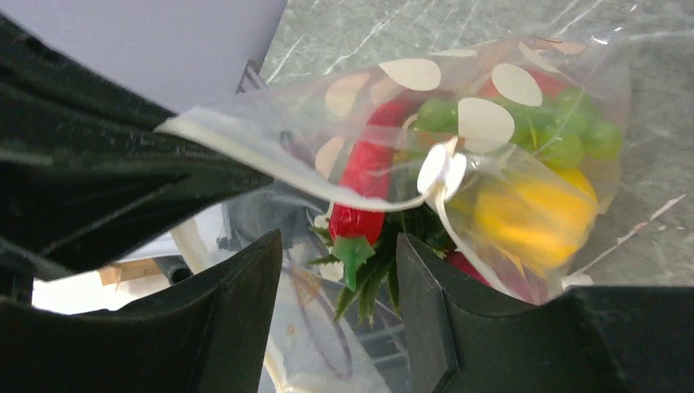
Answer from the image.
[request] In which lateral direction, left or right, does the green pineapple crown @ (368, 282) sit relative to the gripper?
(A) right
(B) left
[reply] (A)
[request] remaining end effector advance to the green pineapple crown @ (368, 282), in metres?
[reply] 0.005 m.
